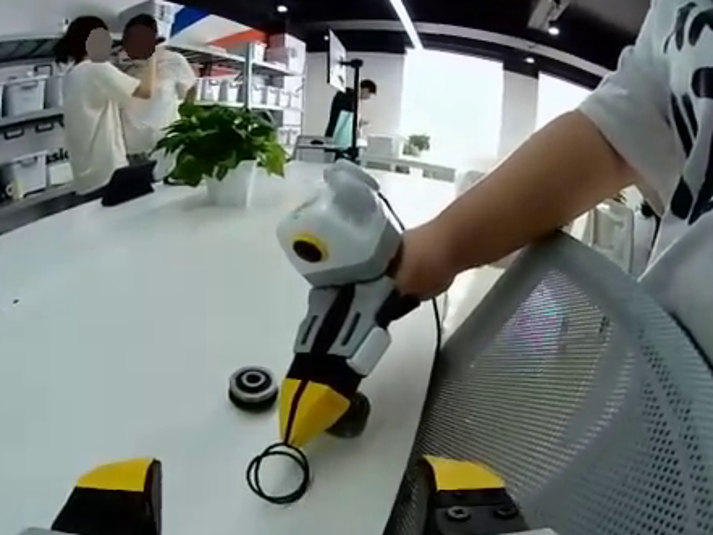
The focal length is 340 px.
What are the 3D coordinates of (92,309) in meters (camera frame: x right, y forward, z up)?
(-0.355, 0.363, -0.048)

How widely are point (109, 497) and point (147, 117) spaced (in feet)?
5.206

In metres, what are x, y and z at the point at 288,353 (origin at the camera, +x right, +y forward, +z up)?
(-0.070, 0.343, -0.089)

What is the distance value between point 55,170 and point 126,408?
8.332 feet

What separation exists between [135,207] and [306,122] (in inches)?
174.17

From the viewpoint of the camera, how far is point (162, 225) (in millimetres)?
718

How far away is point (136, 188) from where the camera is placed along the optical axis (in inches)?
38.88

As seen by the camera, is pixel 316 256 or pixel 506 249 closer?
pixel 316 256

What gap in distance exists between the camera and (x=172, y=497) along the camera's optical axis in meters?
0.170

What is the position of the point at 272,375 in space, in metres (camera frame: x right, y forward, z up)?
(-0.072, 0.281, -0.094)

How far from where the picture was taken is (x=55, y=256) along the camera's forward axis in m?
0.516

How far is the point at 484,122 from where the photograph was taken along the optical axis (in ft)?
15.016

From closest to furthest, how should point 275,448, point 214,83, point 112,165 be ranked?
1. point 275,448
2. point 112,165
3. point 214,83

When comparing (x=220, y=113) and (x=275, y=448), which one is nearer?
(x=275, y=448)

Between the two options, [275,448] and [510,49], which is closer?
[275,448]

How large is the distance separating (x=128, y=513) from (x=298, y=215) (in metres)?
0.205

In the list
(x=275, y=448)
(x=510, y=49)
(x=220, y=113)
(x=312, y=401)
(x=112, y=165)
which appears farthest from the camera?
(x=510, y=49)

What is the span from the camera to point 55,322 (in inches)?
12.63

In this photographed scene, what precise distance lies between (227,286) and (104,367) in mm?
219

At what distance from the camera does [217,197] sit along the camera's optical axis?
903 mm

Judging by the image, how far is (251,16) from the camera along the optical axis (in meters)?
3.476

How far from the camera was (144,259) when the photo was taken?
0.526 m

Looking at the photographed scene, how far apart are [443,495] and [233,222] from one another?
2.513 ft
